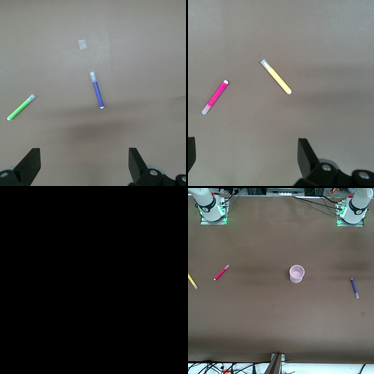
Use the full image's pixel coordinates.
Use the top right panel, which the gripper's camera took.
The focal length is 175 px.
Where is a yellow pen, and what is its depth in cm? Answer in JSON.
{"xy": [275, 76], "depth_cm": 51.5}
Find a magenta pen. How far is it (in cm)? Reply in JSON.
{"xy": [215, 97], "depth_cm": 53.7}
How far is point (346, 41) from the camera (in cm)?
49.8
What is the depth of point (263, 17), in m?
0.483
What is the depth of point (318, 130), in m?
0.570
